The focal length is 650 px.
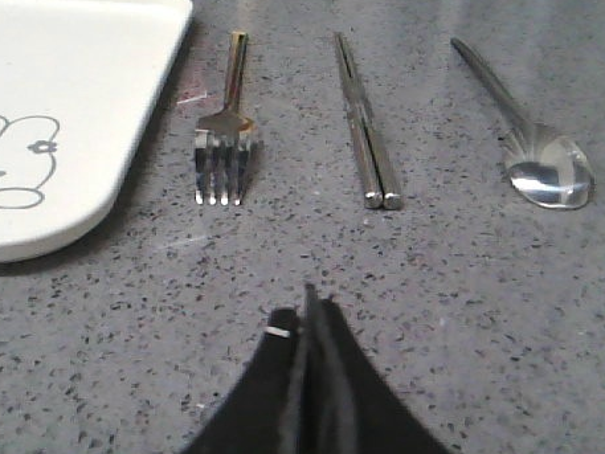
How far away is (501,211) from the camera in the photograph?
0.257 metres

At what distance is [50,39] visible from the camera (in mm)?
366

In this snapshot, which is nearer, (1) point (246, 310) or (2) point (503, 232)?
(1) point (246, 310)

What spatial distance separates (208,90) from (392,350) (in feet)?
0.608

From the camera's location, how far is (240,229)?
0.237 m

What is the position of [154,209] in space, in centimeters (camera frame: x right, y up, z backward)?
(-5.6, 0.6, -24.4)

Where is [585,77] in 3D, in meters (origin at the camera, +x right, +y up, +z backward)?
(0.162, 0.086, -0.371)

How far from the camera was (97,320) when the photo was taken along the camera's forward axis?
0.197 m

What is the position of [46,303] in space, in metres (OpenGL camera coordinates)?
(-0.078, -0.023, -0.202)

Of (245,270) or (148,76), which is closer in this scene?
(245,270)

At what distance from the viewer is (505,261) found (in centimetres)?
23.2

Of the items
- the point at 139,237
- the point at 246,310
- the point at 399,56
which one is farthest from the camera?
the point at 399,56

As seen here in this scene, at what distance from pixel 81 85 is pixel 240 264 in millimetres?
157

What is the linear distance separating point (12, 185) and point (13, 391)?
9.8cm

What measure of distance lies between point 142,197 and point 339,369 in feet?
0.570

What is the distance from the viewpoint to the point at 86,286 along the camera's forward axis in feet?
0.684

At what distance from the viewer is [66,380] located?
0.180 meters

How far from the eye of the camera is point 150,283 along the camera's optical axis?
0.694 feet

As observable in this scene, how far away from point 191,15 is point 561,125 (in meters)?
0.218

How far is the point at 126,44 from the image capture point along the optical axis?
0.367 metres

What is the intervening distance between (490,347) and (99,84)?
22.7cm

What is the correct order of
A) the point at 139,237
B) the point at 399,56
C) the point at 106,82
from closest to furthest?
the point at 139,237, the point at 106,82, the point at 399,56

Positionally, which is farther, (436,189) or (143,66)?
(143,66)
